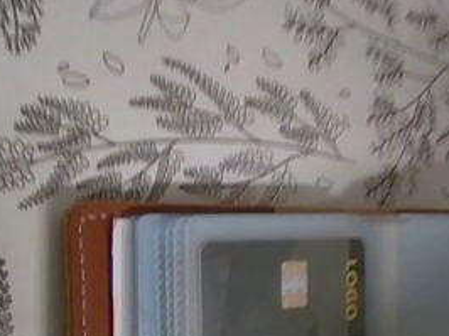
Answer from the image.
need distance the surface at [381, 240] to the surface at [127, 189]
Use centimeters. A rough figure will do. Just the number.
7

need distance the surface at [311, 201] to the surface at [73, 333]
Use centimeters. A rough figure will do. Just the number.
8

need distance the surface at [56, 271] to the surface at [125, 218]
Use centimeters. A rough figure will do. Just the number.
2

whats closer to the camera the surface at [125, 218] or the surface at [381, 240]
surface at [125, 218]

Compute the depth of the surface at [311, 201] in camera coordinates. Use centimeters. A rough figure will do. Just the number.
18

